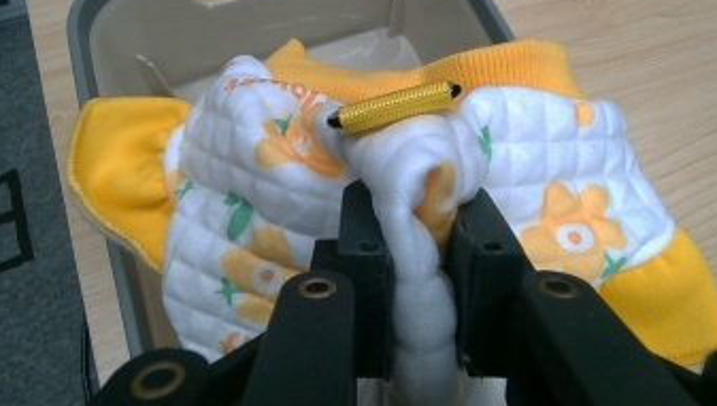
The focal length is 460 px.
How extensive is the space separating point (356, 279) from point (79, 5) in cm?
21.1

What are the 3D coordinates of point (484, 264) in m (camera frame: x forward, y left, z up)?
(0.077, -0.021, -0.010)

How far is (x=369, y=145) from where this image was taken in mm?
93

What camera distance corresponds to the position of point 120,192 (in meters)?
0.16

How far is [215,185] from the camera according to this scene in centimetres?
13.8

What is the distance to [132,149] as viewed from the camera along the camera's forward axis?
0.538 feet

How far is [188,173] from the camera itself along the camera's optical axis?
15.2 cm

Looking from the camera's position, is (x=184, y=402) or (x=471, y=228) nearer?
(x=184, y=402)

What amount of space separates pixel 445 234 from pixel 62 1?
353 millimetres

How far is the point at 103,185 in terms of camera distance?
0.515 ft

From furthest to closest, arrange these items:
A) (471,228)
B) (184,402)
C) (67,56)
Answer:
1. (67,56)
2. (471,228)
3. (184,402)

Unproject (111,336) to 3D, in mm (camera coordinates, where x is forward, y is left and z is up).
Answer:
(247, 132, -71)

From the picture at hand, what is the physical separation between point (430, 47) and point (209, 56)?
0.14 m

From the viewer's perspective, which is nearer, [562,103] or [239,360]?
[239,360]

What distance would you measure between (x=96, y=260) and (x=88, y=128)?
12.5 centimetres

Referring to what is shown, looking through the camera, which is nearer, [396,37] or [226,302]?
[226,302]

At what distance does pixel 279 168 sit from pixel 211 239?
33 millimetres

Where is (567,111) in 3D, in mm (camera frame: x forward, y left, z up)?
(125, -57, 25)

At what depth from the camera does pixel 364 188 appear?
101mm

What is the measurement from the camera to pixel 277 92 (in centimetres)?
13.2

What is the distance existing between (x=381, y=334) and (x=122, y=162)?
12.4cm

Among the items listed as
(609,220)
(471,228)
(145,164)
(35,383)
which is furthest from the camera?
(35,383)

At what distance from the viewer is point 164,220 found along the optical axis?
0.532ft
